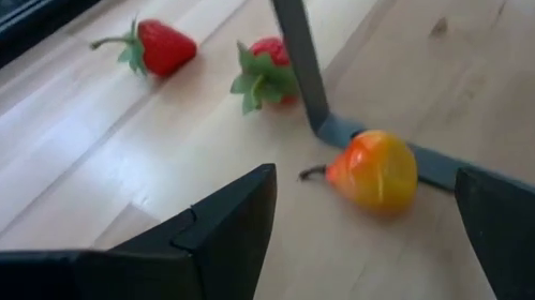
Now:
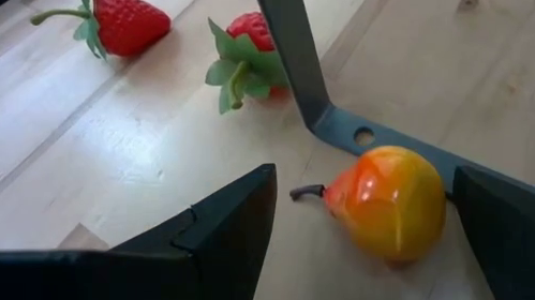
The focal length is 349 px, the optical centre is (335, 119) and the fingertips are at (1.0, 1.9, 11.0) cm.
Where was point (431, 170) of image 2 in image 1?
[404, 147]
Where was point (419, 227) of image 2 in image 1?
[395, 186]
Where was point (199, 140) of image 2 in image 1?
[225, 139]
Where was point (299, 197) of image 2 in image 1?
[307, 177]
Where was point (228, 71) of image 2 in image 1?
[250, 82]
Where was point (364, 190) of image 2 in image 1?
[355, 162]
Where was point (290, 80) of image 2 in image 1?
[299, 86]
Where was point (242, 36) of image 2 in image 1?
[262, 54]
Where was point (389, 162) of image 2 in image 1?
[373, 140]
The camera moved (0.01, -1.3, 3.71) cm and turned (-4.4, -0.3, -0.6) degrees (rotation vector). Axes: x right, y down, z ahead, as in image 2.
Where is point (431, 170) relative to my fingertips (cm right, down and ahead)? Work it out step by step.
In image 1: (404, 147)
Lens distortion: small
Without the rotation = (404, 147) rotated by (4.4, 0.3, 0.6) degrees = (406, 121)
Disparity in y = 121 - 170 = -49 px
Pixels from centre = 121 - 119 = 2 px
Depth = (focal length * move down - pixels from centre * move ahead) / disparity = (349 * (-1.3) - 2 * 3.71) / (-49) = (-453.7 - 7.42) / (-49) = -461.12 / (-49) = 9.4 cm
Right of the camera = (x - centre x) * depth / focal length = (431 - 335) * 9.4 / 349 = 2.6 cm
Down from the camera = (y - centre y) * depth / focal length = (170 - 119) * 9.4 / 349 = 1.4 cm
Offset = (right, down, depth) - fingertips = (2.6, 1.4, 9.4) - (1.0, 1.9, 11.0) = (1.6, -0.5, -1.6) cm
Between the fingers? yes
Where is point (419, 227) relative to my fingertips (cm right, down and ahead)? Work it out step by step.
In image 1: (395, 186)
Lens distortion: small
Without the rotation = (395, 186) rotated by (4.4, 0.3, 0.6) degrees = (396, 159)
Disparity in y = 159 - 227 = -68 px
Pixels from centre = 159 - 119 = 40 px
Depth = (focal length * move down - pixels from centre * move ahead) / disparity = (349 * (-1.3) - 40 * 3.71) / (-68) = (-453.7 - 148.4) / (-68) = -602.1 / (-68) = 8.9 cm
Right of the camera = (x - centre x) * depth / focal length = (419 - 335) * 8.9 / 349 = 2.1 cm
Down from the camera = (y - centre y) * depth / focal length = (227 - 119) * 8.9 / 349 = 2.8 cm
Offset = (right, down, depth) - fingertips = (2.1, 2.8, 8.9) - (1.0, 1.9, 11.0) = (1.1, 0.9, -2.1) cm
Between the fingers? yes
